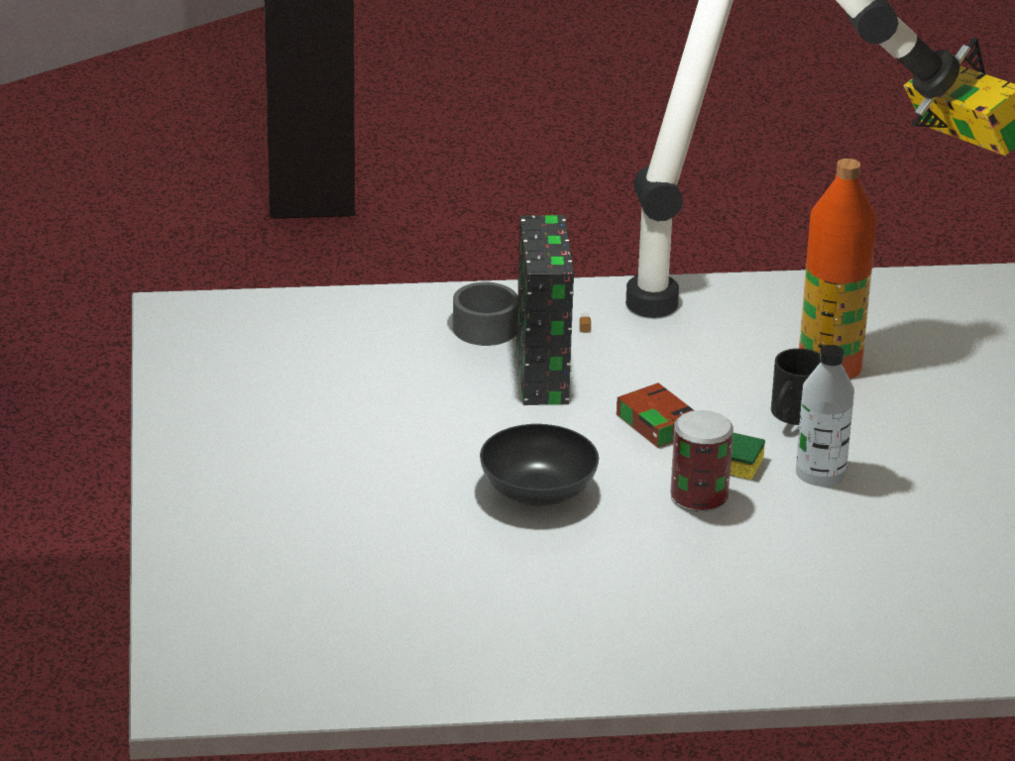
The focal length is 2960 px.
Find the distance between the box at x=652, y=412 and the camera.
3.88 meters
How far away from the viewer does the bottle at x=825, y=421 sit?
3.75 meters
how far apart the spot at pixel x=217, y=636 and the box at x=652, y=412
0.70 meters
